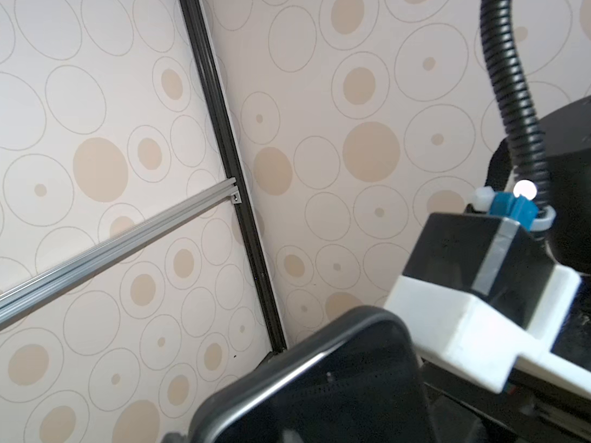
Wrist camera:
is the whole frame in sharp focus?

No, the image is a bit soft, especially the black object in the foreground.

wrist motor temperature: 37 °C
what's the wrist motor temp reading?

37 °C

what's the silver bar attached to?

It joins the dark upright rail with a small bracket.

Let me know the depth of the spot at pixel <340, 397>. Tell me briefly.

0.108 m, roughly.

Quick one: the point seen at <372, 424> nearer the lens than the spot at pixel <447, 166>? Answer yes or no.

Yes.

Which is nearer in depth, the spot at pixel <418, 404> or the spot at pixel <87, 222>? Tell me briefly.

the spot at pixel <418, 404>

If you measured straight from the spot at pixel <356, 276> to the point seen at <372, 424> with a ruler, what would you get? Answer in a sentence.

They're about 0.719 m apart.

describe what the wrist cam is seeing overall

The view is a corner with light wallpaper covered in circles and beige dots, with a dark upright rail and a silver metal bar meeting it. At the lower right there's a black and white mechanical part with a ribbed black tube above it. A glossy black rounded object sticks up at the bottom.

